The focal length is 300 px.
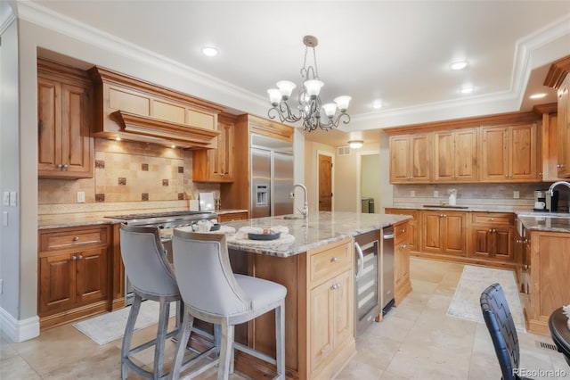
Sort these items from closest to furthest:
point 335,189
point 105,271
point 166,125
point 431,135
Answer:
1. point 105,271
2. point 166,125
3. point 431,135
4. point 335,189

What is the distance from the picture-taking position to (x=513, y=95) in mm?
4352

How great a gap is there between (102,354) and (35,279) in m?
0.90

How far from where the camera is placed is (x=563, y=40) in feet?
8.75

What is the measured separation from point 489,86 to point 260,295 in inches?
173

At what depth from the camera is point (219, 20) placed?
2572mm

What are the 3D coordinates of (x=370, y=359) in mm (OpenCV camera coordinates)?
(601, 1186, 2086)

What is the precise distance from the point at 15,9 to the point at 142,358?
2.88 m

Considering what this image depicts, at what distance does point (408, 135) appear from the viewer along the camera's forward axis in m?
5.48

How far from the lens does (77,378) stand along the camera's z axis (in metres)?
1.88

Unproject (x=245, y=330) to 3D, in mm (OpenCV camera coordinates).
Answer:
(-262, 929, 1975)

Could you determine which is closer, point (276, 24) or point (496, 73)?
point (276, 24)

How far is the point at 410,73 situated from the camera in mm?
3682

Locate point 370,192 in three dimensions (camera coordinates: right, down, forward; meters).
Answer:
(2.64, 0.07, 9.27)

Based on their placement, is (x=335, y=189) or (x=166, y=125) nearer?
(x=166, y=125)

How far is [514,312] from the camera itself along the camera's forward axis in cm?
288

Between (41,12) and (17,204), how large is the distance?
159 cm

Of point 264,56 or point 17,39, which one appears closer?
point 17,39

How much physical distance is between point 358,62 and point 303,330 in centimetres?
290

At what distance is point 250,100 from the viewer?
4516mm

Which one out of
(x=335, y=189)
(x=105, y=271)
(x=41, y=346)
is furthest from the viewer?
(x=335, y=189)

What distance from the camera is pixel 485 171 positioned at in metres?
4.79

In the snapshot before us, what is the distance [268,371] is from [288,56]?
290 cm
